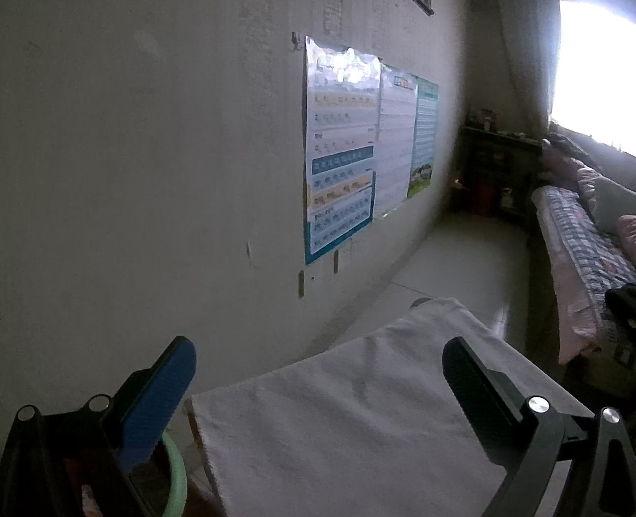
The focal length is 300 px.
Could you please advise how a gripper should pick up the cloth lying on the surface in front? Pinch an edge and lift gently
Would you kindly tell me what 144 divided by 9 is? 16
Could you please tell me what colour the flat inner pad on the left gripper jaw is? Blue
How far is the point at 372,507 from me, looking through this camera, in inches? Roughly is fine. 10 inches
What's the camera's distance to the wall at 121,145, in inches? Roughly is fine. 13 inches
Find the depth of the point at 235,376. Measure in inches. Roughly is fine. 27 inches
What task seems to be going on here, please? Possibly handling or folding a cloth
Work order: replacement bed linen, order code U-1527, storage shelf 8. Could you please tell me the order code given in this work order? The order code is U-1527.
